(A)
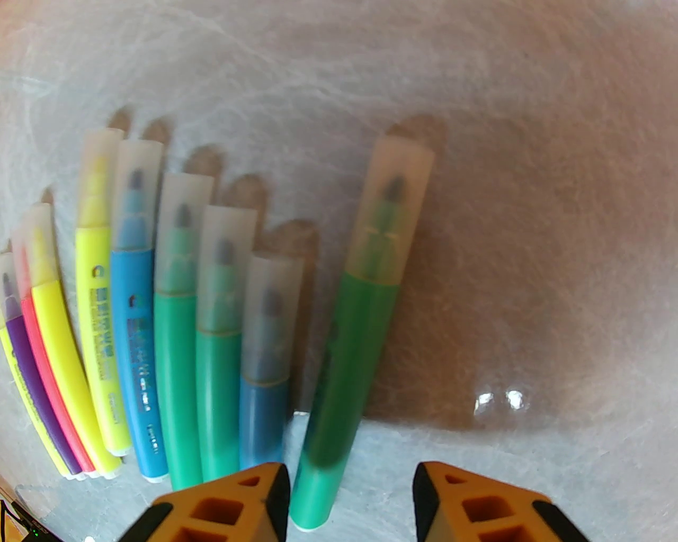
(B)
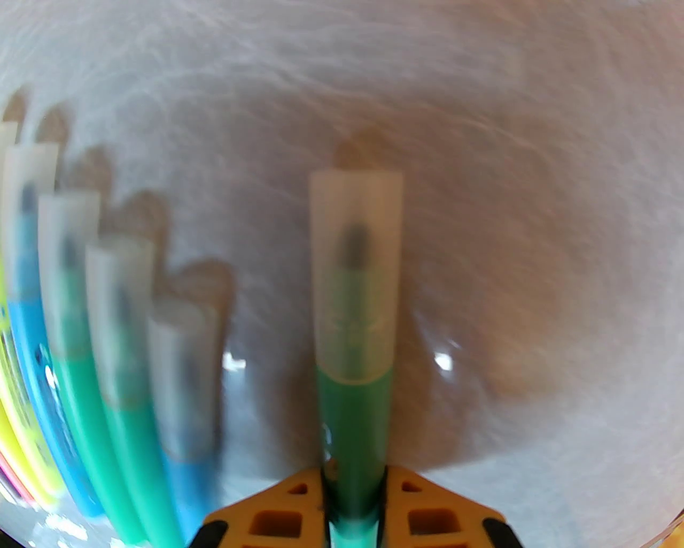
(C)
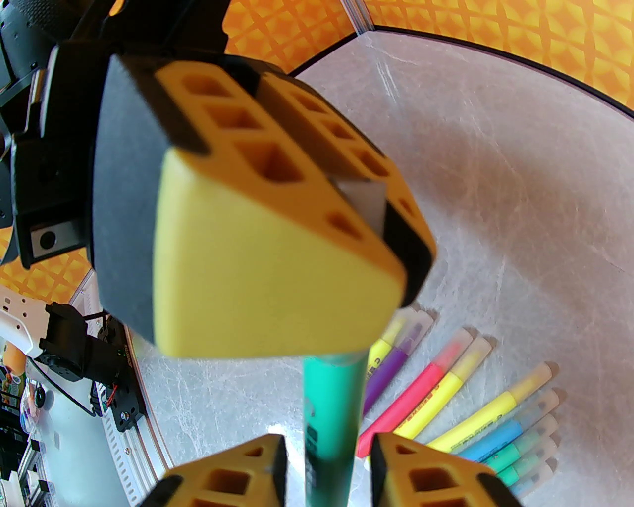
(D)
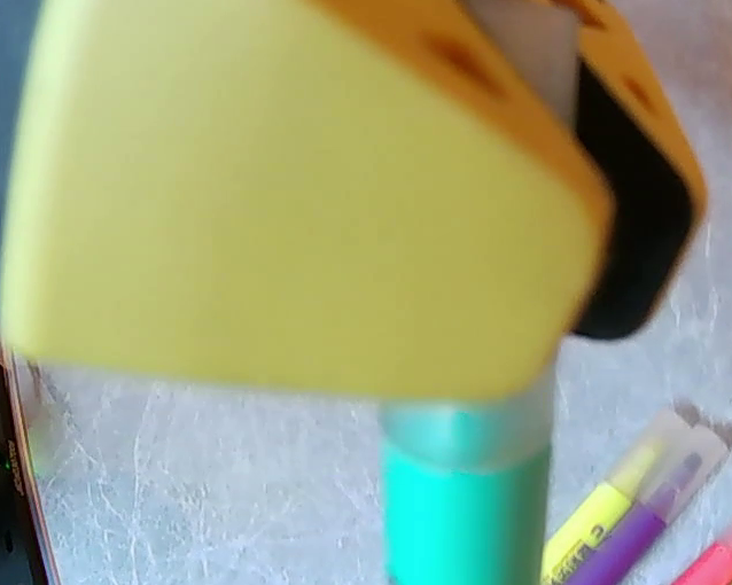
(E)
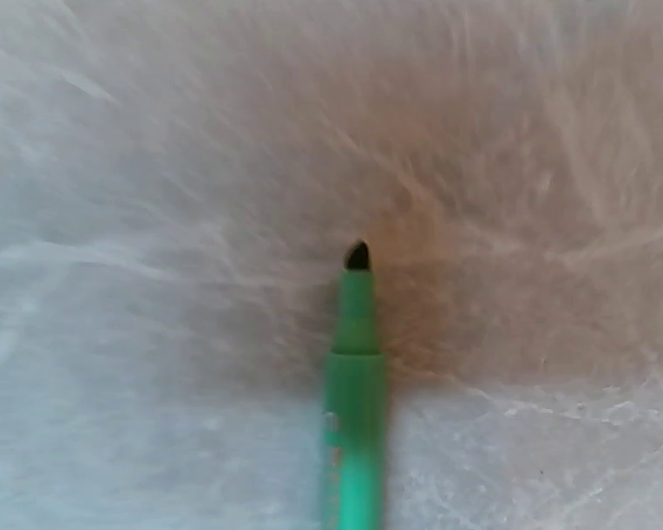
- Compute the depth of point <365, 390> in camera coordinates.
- About 132 mm.
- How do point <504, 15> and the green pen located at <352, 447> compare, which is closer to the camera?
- The green pen located at <352, 447>.
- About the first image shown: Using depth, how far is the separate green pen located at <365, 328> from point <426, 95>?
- About 66 mm.
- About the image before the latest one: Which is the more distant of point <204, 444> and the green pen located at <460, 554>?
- Point <204, 444>.
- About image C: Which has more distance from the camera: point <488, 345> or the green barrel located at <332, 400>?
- Point <488, 345>.
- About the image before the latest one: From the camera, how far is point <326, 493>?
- About 329 mm.
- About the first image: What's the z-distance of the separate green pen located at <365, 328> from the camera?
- About 91 mm.
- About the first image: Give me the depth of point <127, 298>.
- About 99 mm.
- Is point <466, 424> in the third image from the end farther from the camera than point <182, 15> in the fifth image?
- Yep.
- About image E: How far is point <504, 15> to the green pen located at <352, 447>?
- About 125 mm.
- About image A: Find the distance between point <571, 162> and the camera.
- About 82 mm.
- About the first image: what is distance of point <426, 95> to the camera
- About 85 mm.
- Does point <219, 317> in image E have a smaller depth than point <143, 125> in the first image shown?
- Nope.
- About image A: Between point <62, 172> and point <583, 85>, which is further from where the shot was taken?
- Point <62, 172>.
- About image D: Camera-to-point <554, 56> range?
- About 49 mm.
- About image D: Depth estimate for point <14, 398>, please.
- About 477 mm.
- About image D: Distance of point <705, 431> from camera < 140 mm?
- Nope.
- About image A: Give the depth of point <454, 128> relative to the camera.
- About 86 mm.
